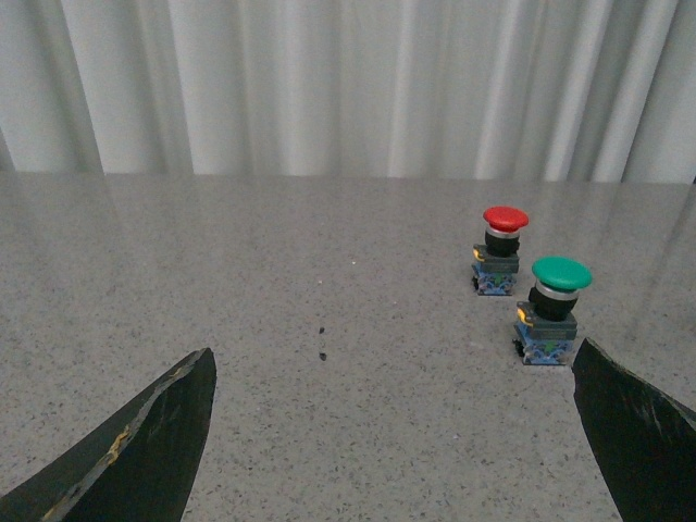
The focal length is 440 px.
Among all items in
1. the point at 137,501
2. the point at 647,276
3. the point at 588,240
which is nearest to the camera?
the point at 137,501

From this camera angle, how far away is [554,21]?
1.991ft

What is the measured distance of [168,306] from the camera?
385mm

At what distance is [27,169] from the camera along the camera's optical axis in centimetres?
69.9

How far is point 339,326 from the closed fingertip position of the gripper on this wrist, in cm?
26.0

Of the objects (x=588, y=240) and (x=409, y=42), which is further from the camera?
(x=409, y=42)

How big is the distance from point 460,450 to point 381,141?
1.727 feet

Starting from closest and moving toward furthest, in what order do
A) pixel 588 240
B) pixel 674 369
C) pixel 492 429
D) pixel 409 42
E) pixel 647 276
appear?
pixel 492 429
pixel 674 369
pixel 647 276
pixel 588 240
pixel 409 42

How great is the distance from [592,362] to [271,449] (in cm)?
20.9

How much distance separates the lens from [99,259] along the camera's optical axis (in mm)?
457

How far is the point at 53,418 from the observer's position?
0.274m

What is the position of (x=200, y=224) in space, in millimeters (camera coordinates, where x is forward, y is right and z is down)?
(537, -182, -53)

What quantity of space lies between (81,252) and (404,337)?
1.192 ft

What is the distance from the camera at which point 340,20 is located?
23.96 inches

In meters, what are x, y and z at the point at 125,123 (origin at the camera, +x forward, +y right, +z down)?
(0.672, -0.347, -0.225)

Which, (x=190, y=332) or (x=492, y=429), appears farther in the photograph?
(x=190, y=332)

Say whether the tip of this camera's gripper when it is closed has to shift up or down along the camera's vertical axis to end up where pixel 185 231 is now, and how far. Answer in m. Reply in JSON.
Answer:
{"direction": "up", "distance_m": 0.065}

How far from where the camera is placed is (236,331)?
1.162ft

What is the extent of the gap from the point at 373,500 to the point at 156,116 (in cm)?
66.2

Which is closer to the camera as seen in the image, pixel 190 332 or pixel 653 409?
pixel 653 409

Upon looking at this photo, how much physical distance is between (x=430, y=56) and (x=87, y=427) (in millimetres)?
610

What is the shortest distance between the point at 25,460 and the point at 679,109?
85.3 centimetres

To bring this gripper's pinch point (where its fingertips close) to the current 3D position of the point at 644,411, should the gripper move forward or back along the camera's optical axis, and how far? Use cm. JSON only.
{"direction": "back", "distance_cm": 2.4}

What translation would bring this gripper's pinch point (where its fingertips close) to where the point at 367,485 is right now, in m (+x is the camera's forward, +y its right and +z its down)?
(0.135, 0.002, 0.098)

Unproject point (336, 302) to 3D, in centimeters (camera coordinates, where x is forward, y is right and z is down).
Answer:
(39.0, -1.0, 3.2)

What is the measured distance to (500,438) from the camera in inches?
10.40

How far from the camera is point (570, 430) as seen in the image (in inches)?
10.66
